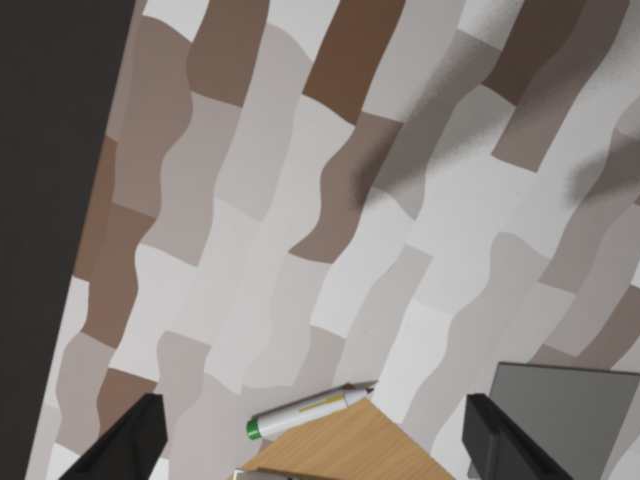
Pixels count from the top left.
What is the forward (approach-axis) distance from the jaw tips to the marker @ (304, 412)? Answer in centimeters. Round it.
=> roughly 11 cm
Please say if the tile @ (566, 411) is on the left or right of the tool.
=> right
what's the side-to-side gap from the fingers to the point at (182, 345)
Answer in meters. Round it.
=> 0.08 m to the left
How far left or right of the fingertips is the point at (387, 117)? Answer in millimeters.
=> 39 mm to the right
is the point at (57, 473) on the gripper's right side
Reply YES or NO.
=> NO
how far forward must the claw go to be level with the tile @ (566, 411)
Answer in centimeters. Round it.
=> roughly 12 cm
